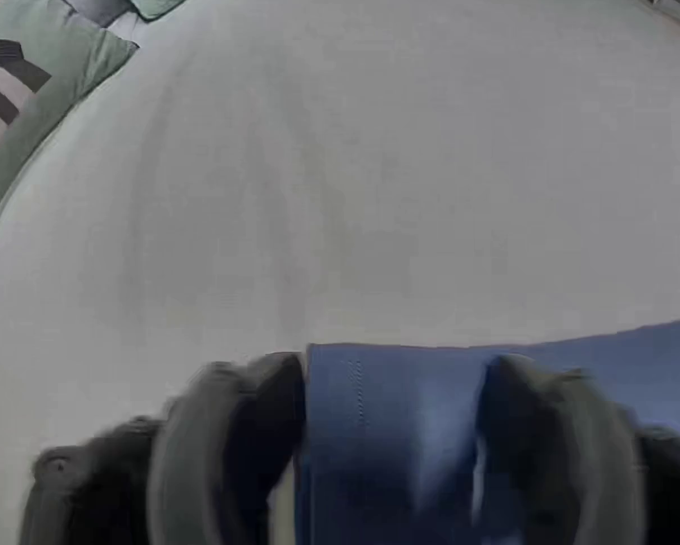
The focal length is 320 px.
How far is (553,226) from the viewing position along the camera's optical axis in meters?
0.139

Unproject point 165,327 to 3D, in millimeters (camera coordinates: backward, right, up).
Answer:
(-148, -88, -30)

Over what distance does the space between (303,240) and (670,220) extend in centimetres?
22.8

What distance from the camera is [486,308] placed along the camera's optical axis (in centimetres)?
12.9

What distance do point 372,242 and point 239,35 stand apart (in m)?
0.297

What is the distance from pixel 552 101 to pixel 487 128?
0.076 m

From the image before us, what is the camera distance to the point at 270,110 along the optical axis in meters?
0.204

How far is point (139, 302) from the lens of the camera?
15.6 centimetres

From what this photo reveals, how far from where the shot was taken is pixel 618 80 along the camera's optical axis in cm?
18.7

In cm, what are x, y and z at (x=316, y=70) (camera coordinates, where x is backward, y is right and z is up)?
(-22.1, -2.4, 15.7)

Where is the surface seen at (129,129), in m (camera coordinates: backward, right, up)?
(-0.225, -0.190, 0.112)

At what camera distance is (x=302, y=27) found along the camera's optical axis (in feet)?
0.869

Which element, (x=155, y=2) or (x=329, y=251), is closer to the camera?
(x=329, y=251)

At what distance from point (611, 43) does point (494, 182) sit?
0.341m

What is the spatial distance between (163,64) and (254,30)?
0.358 feet

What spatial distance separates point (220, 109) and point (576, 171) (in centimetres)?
25.4

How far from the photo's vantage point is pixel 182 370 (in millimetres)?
138

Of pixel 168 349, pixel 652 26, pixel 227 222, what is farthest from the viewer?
pixel 652 26

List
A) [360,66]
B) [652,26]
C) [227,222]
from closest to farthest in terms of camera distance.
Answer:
[227,222]
[360,66]
[652,26]

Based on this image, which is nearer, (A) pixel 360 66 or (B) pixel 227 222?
(B) pixel 227 222

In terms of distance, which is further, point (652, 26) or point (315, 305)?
point (652, 26)

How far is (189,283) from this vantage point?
156 mm

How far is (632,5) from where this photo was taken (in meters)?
0.312
